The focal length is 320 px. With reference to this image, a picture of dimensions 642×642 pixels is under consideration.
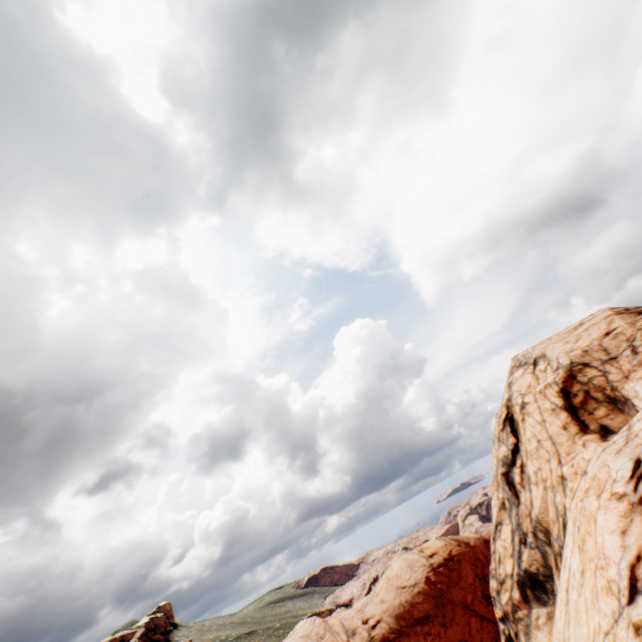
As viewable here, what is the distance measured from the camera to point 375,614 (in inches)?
724

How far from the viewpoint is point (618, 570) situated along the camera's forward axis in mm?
6590

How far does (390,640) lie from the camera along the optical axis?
16.6 metres

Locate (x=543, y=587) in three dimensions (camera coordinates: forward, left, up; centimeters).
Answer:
(1175, -813, -975)

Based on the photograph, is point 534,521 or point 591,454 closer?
point 591,454

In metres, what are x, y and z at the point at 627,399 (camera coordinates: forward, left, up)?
(9.60, -9.17, -2.36)

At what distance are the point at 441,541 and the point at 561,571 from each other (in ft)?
39.6

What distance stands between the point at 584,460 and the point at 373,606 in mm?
16374

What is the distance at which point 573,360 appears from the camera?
11562mm

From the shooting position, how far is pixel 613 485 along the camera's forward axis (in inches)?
316

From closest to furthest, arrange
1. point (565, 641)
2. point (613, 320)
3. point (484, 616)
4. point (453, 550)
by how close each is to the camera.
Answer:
1. point (565, 641)
2. point (613, 320)
3. point (484, 616)
4. point (453, 550)

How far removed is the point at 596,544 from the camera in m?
7.74

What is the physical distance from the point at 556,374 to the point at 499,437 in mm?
4817

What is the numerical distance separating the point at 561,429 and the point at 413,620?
13768 mm

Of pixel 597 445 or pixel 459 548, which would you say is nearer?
pixel 597 445

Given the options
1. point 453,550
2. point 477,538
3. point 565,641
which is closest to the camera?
point 565,641

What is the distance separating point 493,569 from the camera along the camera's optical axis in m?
14.3

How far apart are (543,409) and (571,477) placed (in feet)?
8.11

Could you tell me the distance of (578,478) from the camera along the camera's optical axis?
1004cm

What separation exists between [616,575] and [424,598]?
14994 mm

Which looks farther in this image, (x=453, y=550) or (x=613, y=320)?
(x=453, y=550)

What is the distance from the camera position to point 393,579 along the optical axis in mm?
19594

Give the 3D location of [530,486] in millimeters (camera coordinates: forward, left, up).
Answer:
(12828, -8358, -6594)
